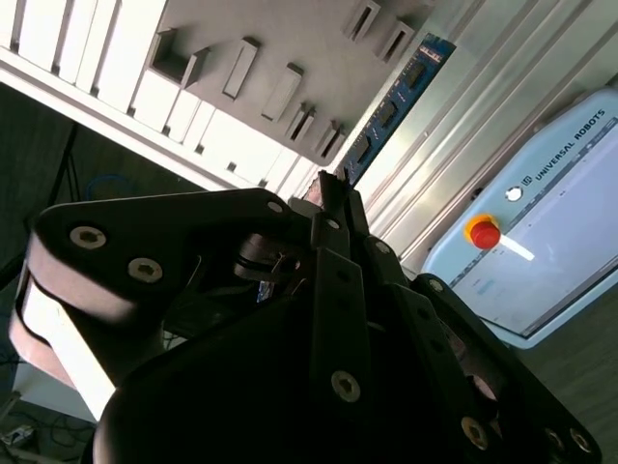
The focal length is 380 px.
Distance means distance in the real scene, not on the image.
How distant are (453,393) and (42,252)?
0.083m

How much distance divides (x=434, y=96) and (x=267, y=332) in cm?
36.8

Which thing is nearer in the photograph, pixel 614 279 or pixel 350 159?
pixel 350 159

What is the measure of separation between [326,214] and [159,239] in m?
0.061

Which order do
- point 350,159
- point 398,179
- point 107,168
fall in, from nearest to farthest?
point 350,159, point 398,179, point 107,168

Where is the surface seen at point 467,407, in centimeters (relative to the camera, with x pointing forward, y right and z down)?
(7.5, 3.1, 3.5)

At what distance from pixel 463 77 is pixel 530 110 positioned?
81mm

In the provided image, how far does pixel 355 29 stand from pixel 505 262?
30.8 cm

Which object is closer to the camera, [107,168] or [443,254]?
[443,254]

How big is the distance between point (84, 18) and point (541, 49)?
43.4 centimetres

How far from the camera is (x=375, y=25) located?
34.7 cm

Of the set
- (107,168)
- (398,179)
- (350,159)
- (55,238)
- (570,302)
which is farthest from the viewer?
(107,168)

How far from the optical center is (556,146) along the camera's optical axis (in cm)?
36.5

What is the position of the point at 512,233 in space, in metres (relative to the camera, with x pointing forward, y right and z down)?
(0.424, 0.228, 0.005)

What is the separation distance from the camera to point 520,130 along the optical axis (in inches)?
15.70

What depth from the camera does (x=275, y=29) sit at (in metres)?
0.351

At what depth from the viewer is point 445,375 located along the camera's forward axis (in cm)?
7.9

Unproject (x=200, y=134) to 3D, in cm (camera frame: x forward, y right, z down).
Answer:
(41.6, -11.7, -10.2)

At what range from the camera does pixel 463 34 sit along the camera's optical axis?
353 mm

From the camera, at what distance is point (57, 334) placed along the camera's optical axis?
0.249ft

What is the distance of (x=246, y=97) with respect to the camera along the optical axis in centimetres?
38.5

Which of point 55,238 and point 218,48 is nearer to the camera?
point 55,238

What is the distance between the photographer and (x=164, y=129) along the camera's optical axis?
1.368 ft
